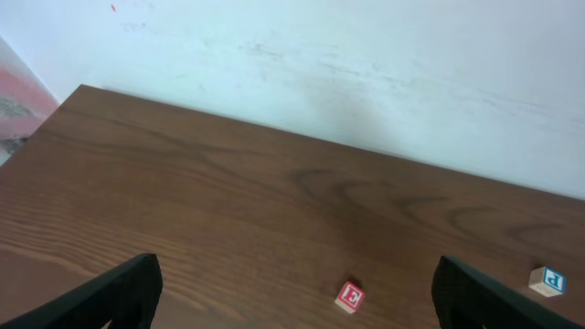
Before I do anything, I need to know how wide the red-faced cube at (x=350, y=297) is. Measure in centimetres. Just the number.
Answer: 3.1
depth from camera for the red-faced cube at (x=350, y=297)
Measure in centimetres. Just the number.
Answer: 41.9
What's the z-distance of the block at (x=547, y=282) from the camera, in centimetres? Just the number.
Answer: 44.3
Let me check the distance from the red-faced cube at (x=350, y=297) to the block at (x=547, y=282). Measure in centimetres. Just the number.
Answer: 30.3
